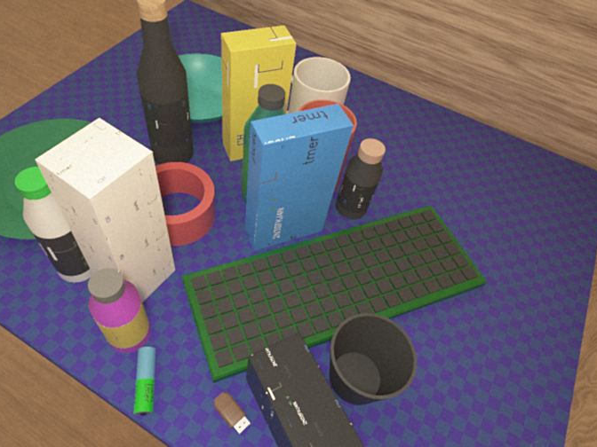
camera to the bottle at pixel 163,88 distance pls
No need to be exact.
It's 52 centimeters away.
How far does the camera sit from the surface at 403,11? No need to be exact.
About 72 centimeters.
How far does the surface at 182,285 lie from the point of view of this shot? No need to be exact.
It's 53 centimeters away.
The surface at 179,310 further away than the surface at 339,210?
No.
